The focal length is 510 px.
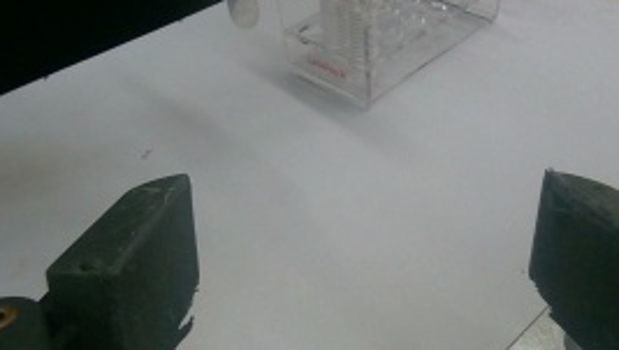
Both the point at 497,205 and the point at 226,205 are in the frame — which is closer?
the point at 497,205

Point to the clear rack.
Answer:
(395, 3)

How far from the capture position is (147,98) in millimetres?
376

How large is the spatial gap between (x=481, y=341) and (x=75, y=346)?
180mm

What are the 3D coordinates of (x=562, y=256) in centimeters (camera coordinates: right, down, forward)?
(4.7, 1.5, 9.1)

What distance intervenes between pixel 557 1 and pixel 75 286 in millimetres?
452

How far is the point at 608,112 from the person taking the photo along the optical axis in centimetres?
30.6

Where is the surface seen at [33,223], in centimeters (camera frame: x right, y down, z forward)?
(-15.8, 2.8, 29.3)

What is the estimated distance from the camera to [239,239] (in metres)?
0.266

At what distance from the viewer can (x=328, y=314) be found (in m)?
0.226

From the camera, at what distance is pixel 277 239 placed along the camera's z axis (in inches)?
10.34

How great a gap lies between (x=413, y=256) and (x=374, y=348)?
54 millimetres

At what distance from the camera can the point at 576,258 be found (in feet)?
0.287

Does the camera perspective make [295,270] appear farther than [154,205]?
Yes

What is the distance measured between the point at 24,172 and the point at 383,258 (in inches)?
9.33

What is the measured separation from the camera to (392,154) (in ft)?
0.987

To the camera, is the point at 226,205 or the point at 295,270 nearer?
the point at 295,270

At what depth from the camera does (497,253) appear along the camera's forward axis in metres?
0.239
